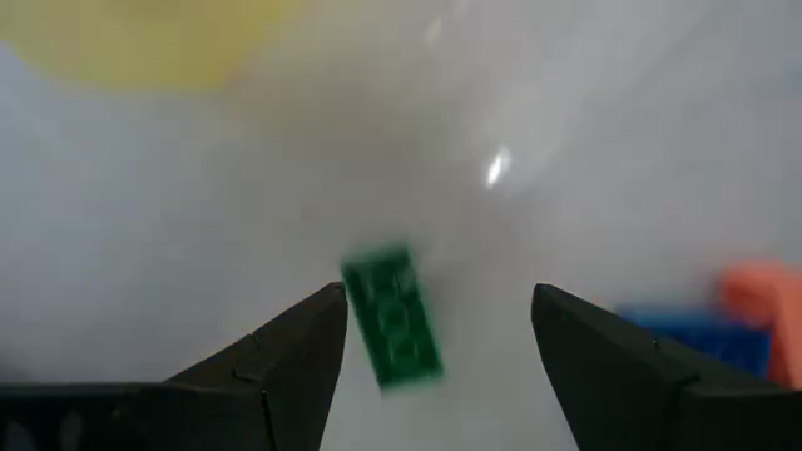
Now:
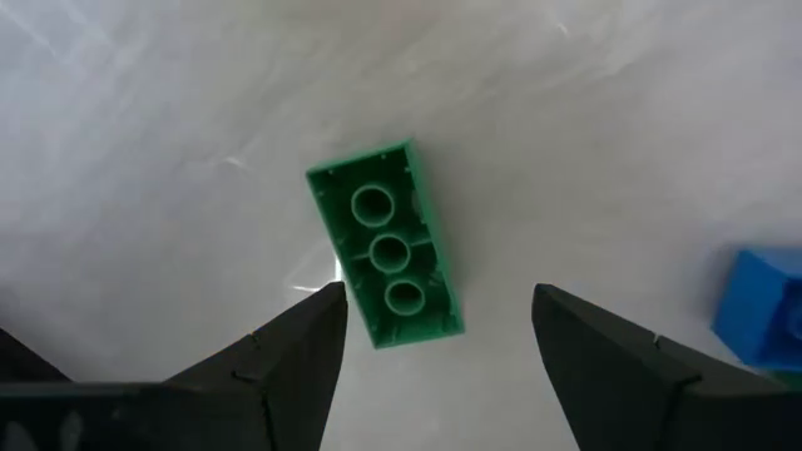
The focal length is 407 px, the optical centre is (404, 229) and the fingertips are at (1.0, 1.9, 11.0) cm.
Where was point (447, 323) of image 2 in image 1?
[434, 371]
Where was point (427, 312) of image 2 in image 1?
[419, 365]
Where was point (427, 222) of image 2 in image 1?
[421, 299]
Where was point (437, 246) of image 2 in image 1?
[427, 314]
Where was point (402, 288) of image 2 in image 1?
[401, 347]
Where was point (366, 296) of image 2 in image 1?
[374, 352]
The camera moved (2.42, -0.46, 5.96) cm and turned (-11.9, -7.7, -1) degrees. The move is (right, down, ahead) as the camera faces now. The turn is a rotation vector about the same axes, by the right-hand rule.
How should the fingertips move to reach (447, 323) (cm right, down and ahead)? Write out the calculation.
Match in image 1: (434, 371)
Lens distortion: small
With the camera's turn undone = (434, 371) rotated by (11.9, 7.7, 1) degrees = (486, 284)
Shift in x = 486 - 447 = 39 px
Pixels from centre = 486 - 404 = 82 px
Depth = (focal length * move right - pixels from centre * move ahead) / shift = (407 * 2.42 - 82 * 5.96) / 39 = (984.94 - 488.72) / 39 = 496.22 / 39 = 12.7 cm
Right of the camera = (x - centre x) * depth / focal length = (447 - 404) * 12.7 / 407 = 1.3 cm
Down from the camera = (y - centre y) * depth / focal length = (323 - 229) * 12.7 / 407 = 2.9 cm
Offset = (right, down, depth) - fingertips = (1.3, 2.9, 12.7) - (1.0, 1.9, 11.0) = (0.3, 1.0, 1.7) cm
Is that point where the fingertips would close? maybe
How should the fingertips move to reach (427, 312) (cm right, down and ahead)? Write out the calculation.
Match in image 1: (419, 365)
Lens distortion: small
With the camera's turn undone = (419, 365) rotated by (11.9, 7.7, 1) degrees = (471, 278)
Shift in x = 471 - 427 = 44 px
Pixels from centre = 471 - 404 = 67 px
Depth = (focal length * move right - pixels from centre * move ahead) / shift = (407 * 2.42 - 67 * 5.96) / 44 = (984.94 - 399.32) / 44 = 585.62 / 44 = 13.3 cm
Right of the camera = (x - centre x) * depth / focal length = (427 - 404) * 13.3 / 407 = 0.8 cm
Down from the camera = (y - centre y) * depth / focal length = (312 - 229) * 13.3 / 407 = 2.7 cm
Offset = (right, down, depth) - fingertips = (0.8, 2.7, 13.3) - (1.0, 1.9, 11.0) = (-0.2, 0.8, 2.3) cm
Is that point where the fingertips would close? no
